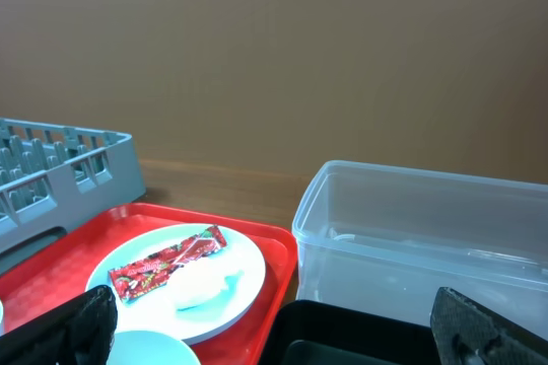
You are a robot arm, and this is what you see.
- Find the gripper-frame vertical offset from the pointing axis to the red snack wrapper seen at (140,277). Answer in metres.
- down: 0.175 metres
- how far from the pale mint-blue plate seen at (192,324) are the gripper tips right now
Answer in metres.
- 0.249 metres
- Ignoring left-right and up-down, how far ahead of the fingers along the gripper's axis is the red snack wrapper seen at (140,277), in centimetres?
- 21.2 centimetres
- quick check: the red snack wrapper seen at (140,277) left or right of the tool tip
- left
